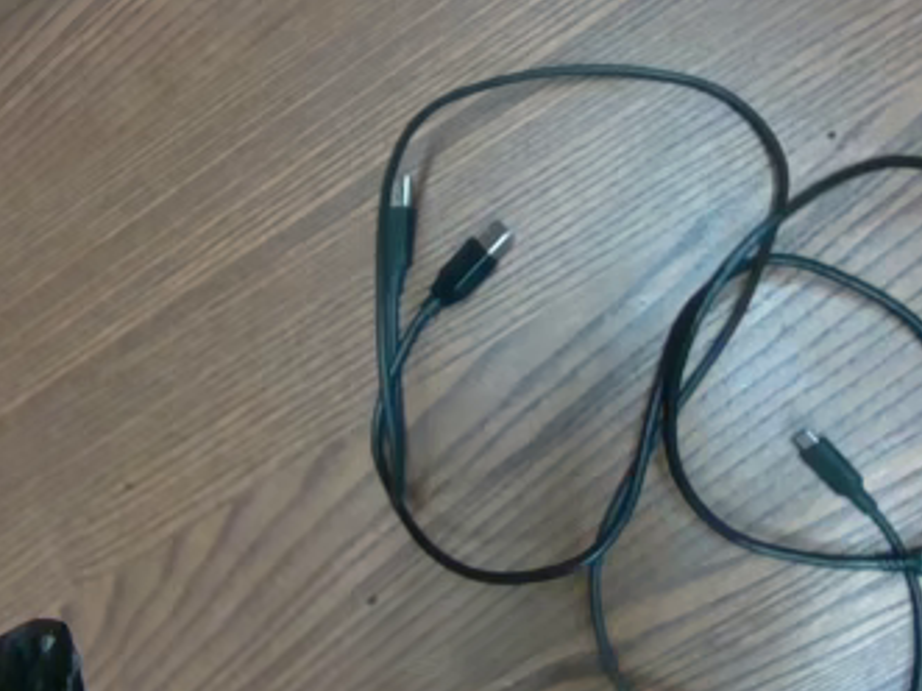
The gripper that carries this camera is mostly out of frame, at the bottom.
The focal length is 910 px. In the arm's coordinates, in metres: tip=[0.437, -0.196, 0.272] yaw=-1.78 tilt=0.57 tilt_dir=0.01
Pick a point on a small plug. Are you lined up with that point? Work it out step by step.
Small plug: at (483, 252)
Going straight down, the gripper lands at: (622, 503)
Gap right in the image ≈ -0.057 m
Gap up in the image ≈ 0.102 m
Image right, in the arm's axes = (cos(yaw), sin(yaw)) = (cos(-1.78), sin(-1.78)) = (-0.208, -0.978)
Image up, in the arm's axes = (-sin(yaw), cos(yaw)) = (0.978, -0.208)
Move = gap right * image right + gap up * image up = -0.057 * (-0.208, -0.978) + 0.102 * (0.978, -0.208) = (0.112, 0.035) m
Target = tip + move = (0.437, -0.196) + (0.112, 0.035) = (0.549, -0.161) m
Distance to move = sqrt(0.112^2 + 0.035^2) = 0.117 m
Lined up (within 0.02 m)? 0.117 >= 0.02, so no
